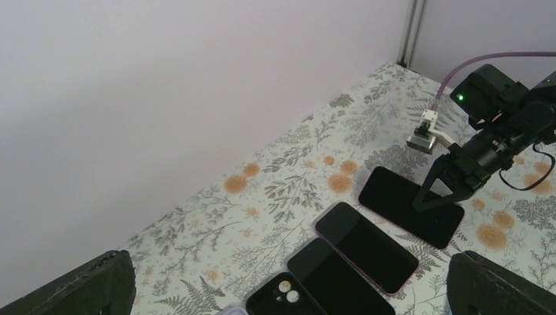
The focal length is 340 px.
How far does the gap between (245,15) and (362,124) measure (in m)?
0.330

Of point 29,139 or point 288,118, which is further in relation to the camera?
point 288,118

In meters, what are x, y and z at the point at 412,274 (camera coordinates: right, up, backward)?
(0.185, -0.160, -0.460)

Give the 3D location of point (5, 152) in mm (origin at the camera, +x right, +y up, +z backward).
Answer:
(-280, 5, -346)

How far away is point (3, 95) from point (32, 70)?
0.035 meters

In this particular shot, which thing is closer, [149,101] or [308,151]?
[149,101]

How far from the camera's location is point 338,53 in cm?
65.0

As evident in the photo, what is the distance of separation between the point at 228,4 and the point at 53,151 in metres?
0.272

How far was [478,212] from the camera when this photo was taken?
20.38 inches

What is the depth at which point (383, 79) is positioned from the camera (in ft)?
2.514

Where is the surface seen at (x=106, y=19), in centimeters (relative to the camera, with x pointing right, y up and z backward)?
(-17.7, 14.2, -34.2)

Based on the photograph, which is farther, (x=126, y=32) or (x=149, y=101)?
(x=149, y=101)

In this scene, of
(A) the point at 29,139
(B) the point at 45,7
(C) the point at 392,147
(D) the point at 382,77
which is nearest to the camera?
(B) the point at 45,7

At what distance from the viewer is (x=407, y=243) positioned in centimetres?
49.4

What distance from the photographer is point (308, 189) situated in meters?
0.574

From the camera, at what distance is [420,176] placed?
574 millimetres

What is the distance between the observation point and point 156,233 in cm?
53.8

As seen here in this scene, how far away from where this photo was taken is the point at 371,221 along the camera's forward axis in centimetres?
51.4

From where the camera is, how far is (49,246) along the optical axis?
0.445 meters

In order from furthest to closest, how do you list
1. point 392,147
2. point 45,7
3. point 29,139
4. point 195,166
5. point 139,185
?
point 392,147
point 195,166
point 139,185
point 29,139
point 45,7

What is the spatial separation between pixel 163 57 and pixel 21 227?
26.4 centimetres

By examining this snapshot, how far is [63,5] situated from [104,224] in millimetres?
299

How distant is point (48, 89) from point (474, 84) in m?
0.529
